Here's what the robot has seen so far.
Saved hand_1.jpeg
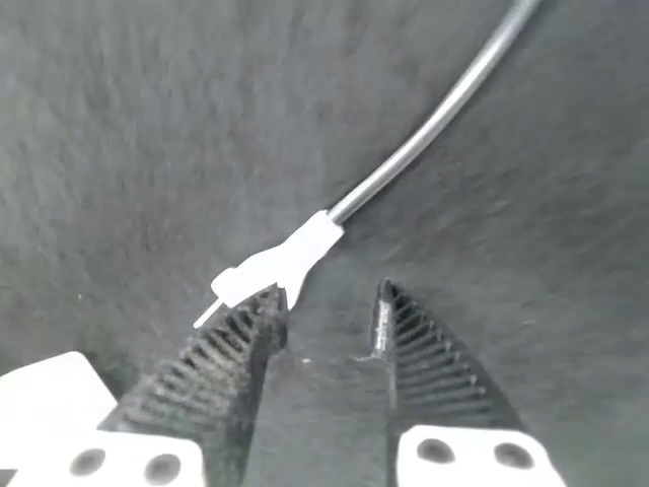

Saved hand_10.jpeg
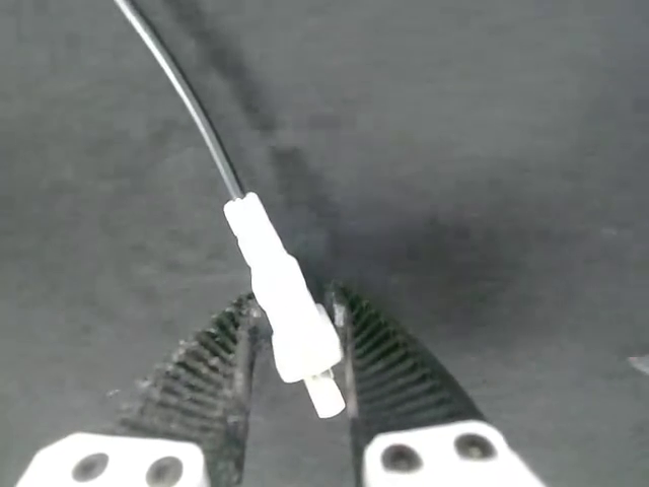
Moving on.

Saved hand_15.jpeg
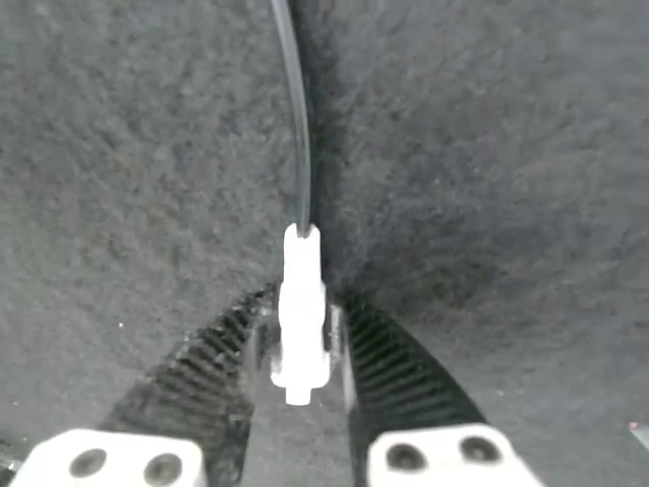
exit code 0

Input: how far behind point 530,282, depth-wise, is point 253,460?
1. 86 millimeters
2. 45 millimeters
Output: 1
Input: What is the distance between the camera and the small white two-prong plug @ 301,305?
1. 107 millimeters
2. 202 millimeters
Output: 1
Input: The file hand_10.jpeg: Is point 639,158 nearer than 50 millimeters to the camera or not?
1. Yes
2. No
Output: 2
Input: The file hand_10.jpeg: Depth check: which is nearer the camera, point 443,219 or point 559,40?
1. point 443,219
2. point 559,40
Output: 2
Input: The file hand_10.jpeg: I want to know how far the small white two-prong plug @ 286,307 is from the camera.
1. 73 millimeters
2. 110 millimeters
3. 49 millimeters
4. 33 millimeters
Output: 2
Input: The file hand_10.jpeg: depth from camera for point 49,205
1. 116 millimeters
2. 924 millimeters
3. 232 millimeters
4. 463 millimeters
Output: 1
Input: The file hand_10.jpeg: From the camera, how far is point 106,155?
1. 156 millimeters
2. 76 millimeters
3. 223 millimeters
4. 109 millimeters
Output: 4
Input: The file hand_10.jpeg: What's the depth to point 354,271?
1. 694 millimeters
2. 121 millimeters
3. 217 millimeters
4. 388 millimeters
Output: 2
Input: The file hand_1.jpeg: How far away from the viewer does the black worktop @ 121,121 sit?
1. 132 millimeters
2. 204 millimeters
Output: 1
